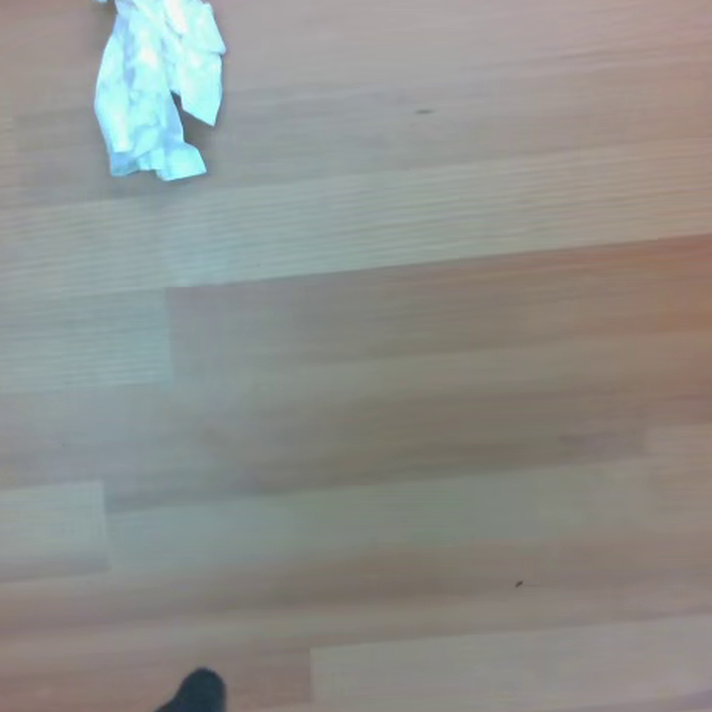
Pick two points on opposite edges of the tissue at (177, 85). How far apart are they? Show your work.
Real span: about 5.7 cm
Endpoints: (96, 85), (222, 85)
Apparent span = 222 - 96 = 126 px
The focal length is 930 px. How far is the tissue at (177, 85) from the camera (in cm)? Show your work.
Depth = focal length * real span / apparent span = 930 * 5.7 / 126 = 42.1 cm
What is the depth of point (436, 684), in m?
0.428
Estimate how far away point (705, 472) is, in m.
0.431
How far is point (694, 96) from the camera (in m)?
0.433
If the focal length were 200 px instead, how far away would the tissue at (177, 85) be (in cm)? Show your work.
Depth = focal length * real span / apparent span = 200 * 5.7 / 126 = 9.0 cm
